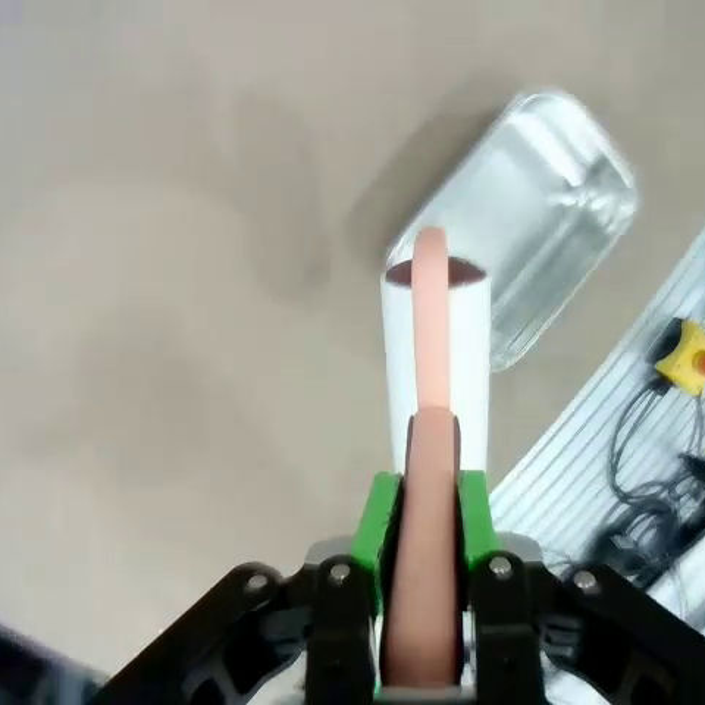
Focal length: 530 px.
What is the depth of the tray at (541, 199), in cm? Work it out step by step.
Real size: about 12.3 cm
Edges: (456, 169), (584, 277)
Apparent size = sqrt((584 - 456)^2 + (277 - 169)^2) = 167 px
Distance from the camera = focal length * real size / apparent size = 530 * 12.3 / 167 = 39.0 cm
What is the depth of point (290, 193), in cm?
34.3
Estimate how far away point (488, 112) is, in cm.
36.7
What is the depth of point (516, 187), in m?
0.392
